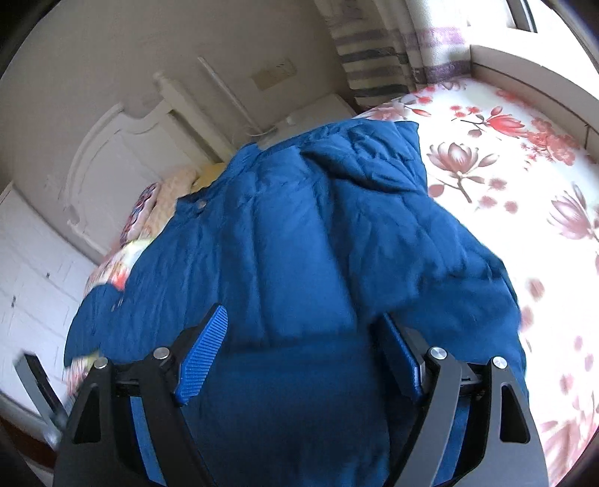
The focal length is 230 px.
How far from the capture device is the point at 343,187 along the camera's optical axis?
15.4 centimetres

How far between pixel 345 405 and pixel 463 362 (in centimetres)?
5.6

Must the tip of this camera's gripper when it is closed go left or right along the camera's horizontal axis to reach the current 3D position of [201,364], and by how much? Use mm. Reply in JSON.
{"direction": "left", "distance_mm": 41}

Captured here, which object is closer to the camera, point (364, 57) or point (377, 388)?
point (377, 388)

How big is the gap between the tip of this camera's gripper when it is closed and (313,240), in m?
0.044

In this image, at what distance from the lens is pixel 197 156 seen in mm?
984

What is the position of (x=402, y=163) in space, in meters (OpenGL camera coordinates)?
(0.079, 0.065, -0.158)

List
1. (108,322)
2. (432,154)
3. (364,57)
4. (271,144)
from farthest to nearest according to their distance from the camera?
(271,144), (364,57), (108,322), (432,154)

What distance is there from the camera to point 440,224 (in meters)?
0.103

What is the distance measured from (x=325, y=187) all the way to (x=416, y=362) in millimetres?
133

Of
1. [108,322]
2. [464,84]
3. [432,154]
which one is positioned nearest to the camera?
[432,154]

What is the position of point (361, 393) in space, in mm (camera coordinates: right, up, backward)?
(28, -68, -88)

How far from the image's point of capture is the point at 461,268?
0.300 feet

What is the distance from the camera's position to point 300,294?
127 mm

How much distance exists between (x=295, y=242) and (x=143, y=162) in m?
1.236

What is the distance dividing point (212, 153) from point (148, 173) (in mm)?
407

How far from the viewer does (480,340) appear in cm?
7.3

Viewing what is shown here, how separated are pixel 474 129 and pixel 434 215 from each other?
0.168 metres

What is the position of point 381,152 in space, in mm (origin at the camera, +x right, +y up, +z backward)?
(65, 77, -168)

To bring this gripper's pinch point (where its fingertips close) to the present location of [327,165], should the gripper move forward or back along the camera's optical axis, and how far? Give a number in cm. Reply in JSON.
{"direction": "forward", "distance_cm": 4.6}

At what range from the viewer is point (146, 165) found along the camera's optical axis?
0.967m

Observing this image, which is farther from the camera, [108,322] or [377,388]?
[108,322]

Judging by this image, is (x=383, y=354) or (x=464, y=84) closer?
(x=383, y=354)

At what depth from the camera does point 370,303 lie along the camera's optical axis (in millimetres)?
109

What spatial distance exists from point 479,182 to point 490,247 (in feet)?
0.204

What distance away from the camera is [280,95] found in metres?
0.828

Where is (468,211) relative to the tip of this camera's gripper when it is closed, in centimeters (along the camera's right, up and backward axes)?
(12.2, 6.3, -0.6)
